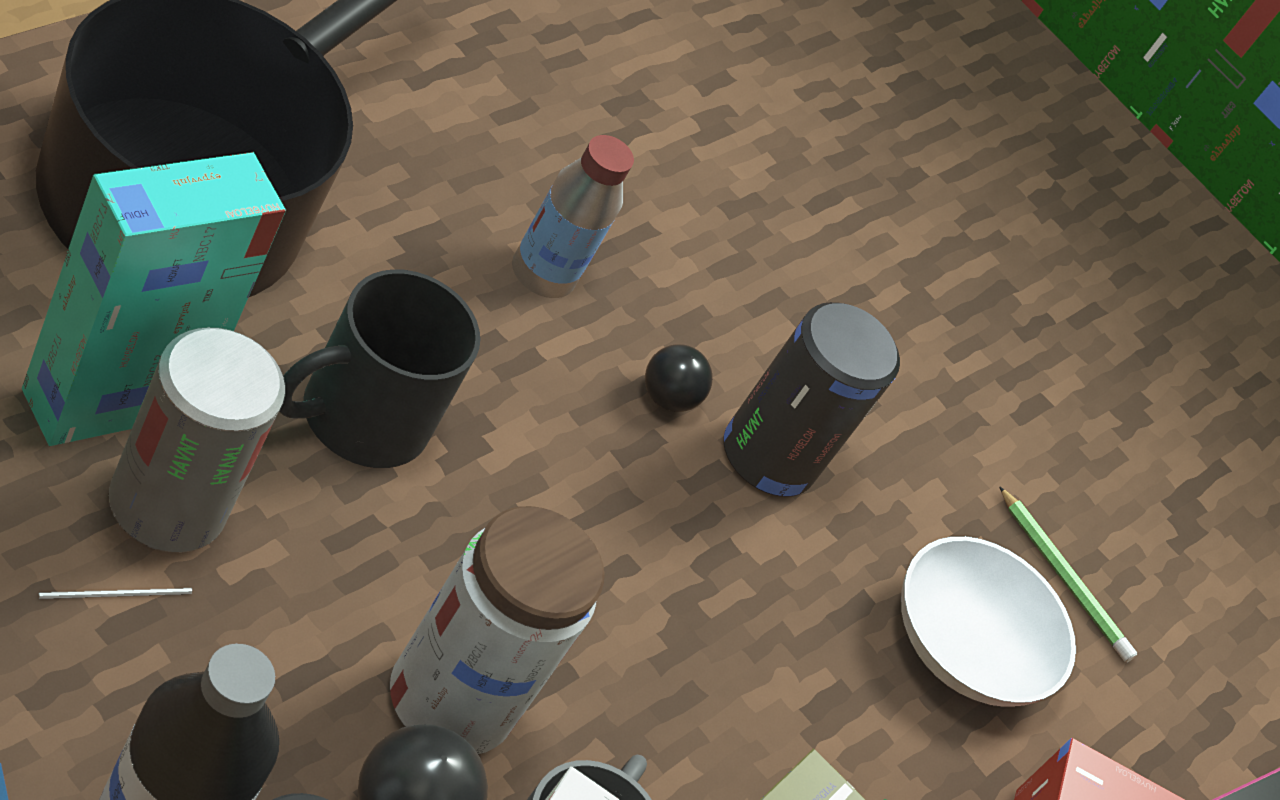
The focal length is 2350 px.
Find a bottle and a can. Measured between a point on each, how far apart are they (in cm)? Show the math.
Bottle: at (573, 219), depth ~ 145.3 cm
Can: at (195, 439), depth ~ 119.6 cm
Offset in the image plane ~ 22.7 cm
Depth offset = 145.3 - 119.6 = 25.7 cm
Total distance = sqrt(offset in the image plane**2 + depth offset**2) = sqrt(22.7**2 + 25.7**2) = 34.3 cm
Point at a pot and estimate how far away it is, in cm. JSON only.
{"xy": [202, 104], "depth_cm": 147.7}
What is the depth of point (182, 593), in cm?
126.0
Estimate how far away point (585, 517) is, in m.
1.407
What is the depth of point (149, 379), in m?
1.280
